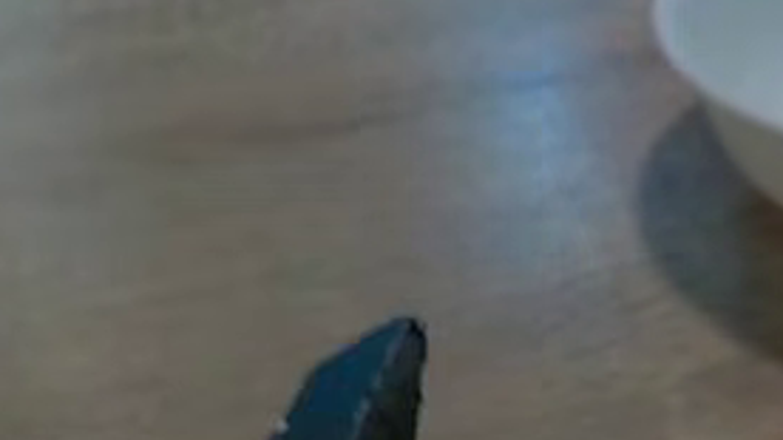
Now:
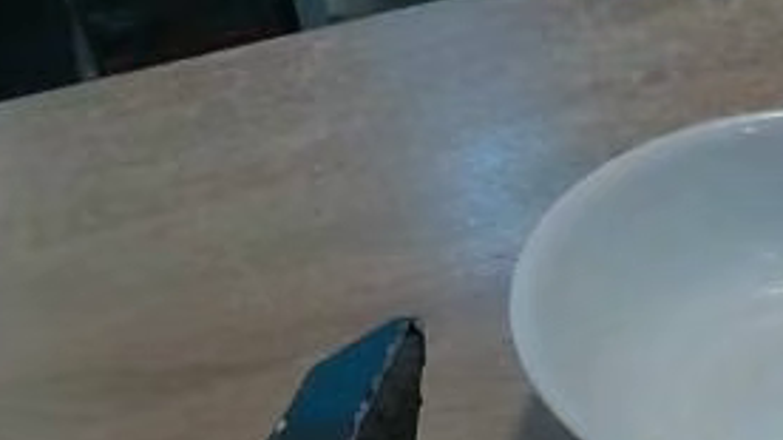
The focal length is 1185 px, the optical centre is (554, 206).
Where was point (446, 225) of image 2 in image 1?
[561, 11]
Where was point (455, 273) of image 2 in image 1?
[573, 47]
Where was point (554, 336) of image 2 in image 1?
[694, 49]
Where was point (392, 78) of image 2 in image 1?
out of view
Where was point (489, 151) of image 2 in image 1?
out of view
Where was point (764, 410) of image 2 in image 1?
out of view
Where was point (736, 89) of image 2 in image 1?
out of view
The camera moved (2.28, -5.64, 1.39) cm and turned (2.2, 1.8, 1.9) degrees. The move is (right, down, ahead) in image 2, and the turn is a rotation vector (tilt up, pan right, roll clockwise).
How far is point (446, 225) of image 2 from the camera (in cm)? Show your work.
In image 1: (561, 11)
Lens distortion: small
Without the rotation = (561, 11) rotated by (-2.2, -1.8, -1.9) degrees = (518, 58)
Shift in y = 58 − 225 = -167 px
Pixels from centre = 58 − 206 = -148 px
Depth = (focal length × move down − pixels from centre × move ahead) ÷ shift = (1185 × (-5.64) − (-148) × 1.39) ÷ (-167) = (-6683.4 − (-205.72)) ÷ (-167) = -6477.68 ÷ (-167) = 38.8 cm
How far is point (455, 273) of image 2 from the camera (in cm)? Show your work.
In image 1: (573, 47)
Lens distortion: small
Without the rotation = (573, 47) rotated by (-2.2, -1.8, -1.9) degrees = (531, 93)
Shift in y = 93 − 273 = -180 px
Pixels from centre = 93 − 206 = -113 px
Depth = (focal length × move down − pixels from centre × move ahead) ÷ shift = (1185 × (-5.64) − (-113) × 1.39) ÷ (-180) = (-6683.4 − (-157.07)) ÷ (-180) = -6526.33 ÷ (-180) = 36.3 cm
